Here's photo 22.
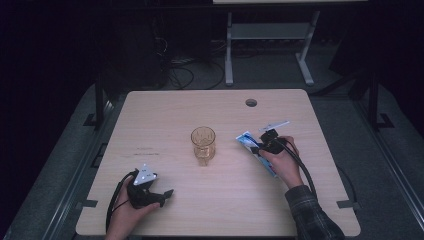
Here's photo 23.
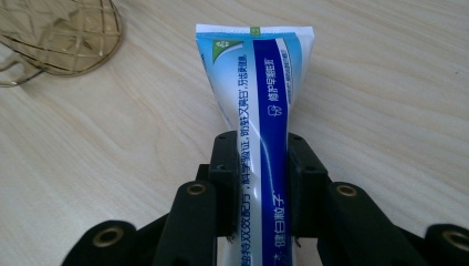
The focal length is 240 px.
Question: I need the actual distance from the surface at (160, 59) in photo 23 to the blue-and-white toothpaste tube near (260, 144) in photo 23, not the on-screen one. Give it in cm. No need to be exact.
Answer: 12cm

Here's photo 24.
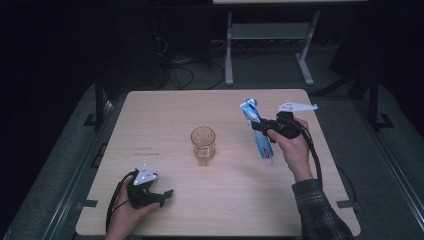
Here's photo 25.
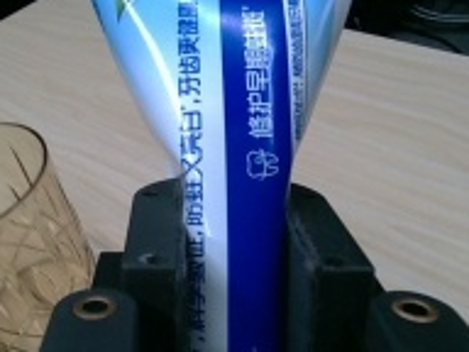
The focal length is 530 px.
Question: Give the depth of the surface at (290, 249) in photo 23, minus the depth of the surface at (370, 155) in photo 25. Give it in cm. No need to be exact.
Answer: -27cm

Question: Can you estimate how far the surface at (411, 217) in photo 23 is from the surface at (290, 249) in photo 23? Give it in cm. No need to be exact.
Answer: 8cm

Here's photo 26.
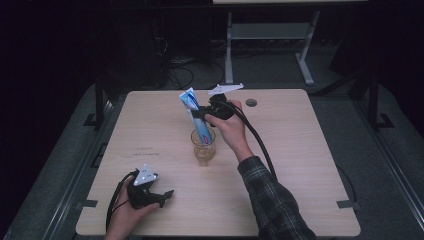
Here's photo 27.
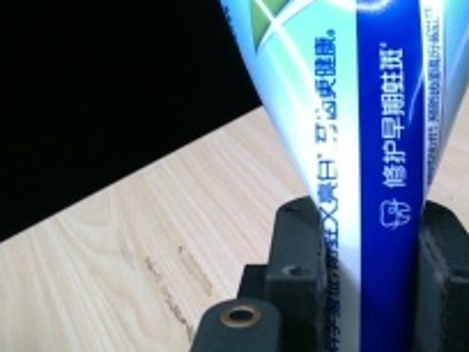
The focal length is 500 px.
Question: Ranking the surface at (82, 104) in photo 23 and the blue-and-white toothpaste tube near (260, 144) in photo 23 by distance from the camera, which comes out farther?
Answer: the surface at (82, 104) in photo 23

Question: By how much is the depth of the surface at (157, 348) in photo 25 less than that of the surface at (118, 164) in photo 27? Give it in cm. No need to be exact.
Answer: 51cm

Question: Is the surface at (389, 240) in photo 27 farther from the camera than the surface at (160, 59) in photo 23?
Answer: no

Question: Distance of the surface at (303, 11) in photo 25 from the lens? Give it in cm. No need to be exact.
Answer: 8cm

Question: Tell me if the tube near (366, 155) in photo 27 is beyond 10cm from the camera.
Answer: no

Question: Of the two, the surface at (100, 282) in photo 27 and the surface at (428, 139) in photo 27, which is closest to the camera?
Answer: the surface at (428, 139) in photo 27

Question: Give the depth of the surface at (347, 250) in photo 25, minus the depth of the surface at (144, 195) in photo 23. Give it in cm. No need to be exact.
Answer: -6cm

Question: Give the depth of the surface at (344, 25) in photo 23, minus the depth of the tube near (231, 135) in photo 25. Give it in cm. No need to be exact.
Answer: 8cm

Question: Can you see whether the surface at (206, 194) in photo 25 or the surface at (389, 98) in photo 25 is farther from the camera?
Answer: the surface at (389, 98) in photo 25

